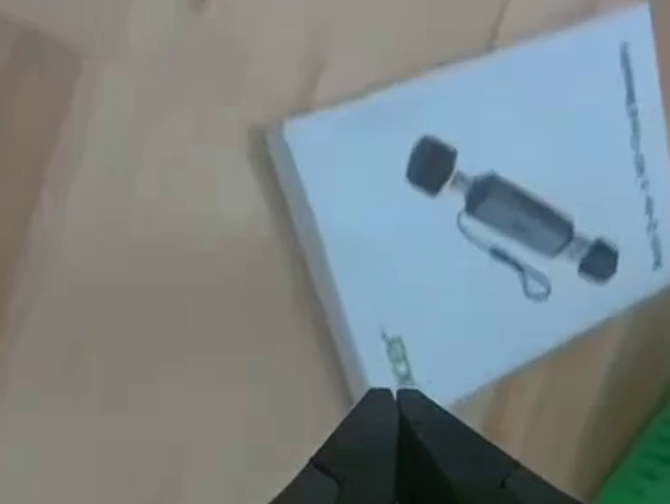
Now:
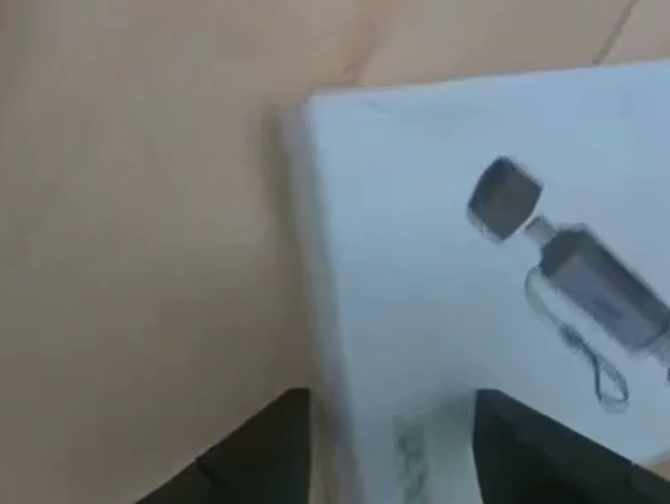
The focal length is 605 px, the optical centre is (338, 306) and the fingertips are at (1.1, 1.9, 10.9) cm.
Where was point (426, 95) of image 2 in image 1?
[364, 105]
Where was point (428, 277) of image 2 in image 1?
[392, 230]
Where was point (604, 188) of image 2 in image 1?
[507, 143]
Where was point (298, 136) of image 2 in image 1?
[281, 153]
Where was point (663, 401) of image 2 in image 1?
[577, 288]
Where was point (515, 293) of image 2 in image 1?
[451, 230]
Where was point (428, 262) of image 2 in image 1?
[389, 220]
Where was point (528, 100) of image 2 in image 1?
[437, 93]
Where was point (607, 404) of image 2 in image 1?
[534, 298]
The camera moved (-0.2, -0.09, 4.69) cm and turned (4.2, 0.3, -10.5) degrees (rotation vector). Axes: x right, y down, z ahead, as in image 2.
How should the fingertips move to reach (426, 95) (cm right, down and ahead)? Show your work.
In image 1: (364, 105)
Lens distortion: small
Without the rotation = (364, 105) rotated by (-4.2, -0.3, 10.5) degrees = (392, 161)
Parallax in y = 161 - 95 = 66 px
Pixels from centre = 161 - 306 = -145 px
Depth = (focal length * move down - pixels from centre * move ahead) / parallax = (605 * (-0.09) - (-145) * 4.69) / 66 = (-54.45 - (-680.05)) / 66 = 625.6 / 66 = 9.5 cm
Right of the camera = (x - centre x) * depth / focal length = (426 - 338) * 9.5 / 605 = 1.4 cm
Down from the camera = (y - centre y) * depth / focal length = (95 - 306) * 9.5 / 605 = -3.3 cm
From the fingertips = (right, down, depth) - fingertips = (1.4, -3.3, 9.5) - (1.1, 1.9, 10.9) = (0.3, -5.2, -1.4) cm
If I closed now, would that point be between the fingertips? no
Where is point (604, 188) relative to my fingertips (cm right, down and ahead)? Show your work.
In image 1: (507, 143)
Lens distortion: small
Without the rotation = (507, 143) rotated by (-4.2, -0.3, 10.5) degrees = (524, 222)
Parallax in x = 524 - 604 = -80 px
Pixels from centre = 524 - 338 = 186 px
Depth = (focal length * move right - pixels from centre * move ahead) / parallax = (605 * (-0.2) - 186 * 4.69) / (-80) = (-121 - 872.34) / (-80) = -993.34 / (-80) = 12.4 cm
Right of the camera = (x - centre x) * depth / focal length = (604 - 338) * 12.4 / 605 = 5.5 cm
Down from the camera = (y - centre y) * depth / focal length = (188 - 306) * 12.4 / 605 = -2.4 cm
From the fingertips = (right, down, depth) - fingertips = (5.5, -2.4, 12.4) - (1.1, 1.9, 10.9) = (4.4, -4.3, 1.5) cm
If I closed now, would that point be between the fingertips? no
